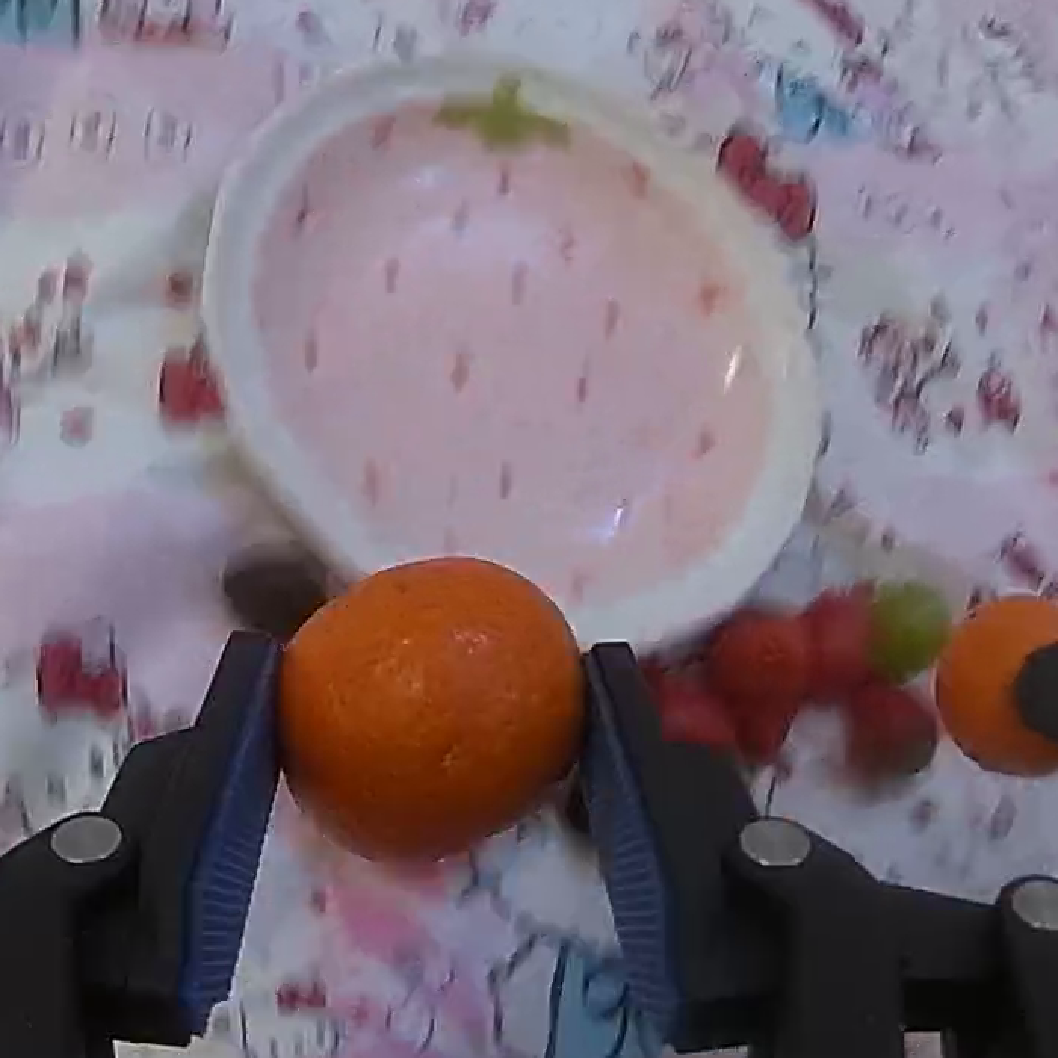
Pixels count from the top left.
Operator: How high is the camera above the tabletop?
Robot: The camera is at 8.7 inches.
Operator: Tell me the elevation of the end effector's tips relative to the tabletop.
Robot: The tips are 3.7 inches up.
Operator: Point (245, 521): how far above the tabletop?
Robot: Its height is 0.0 inches.
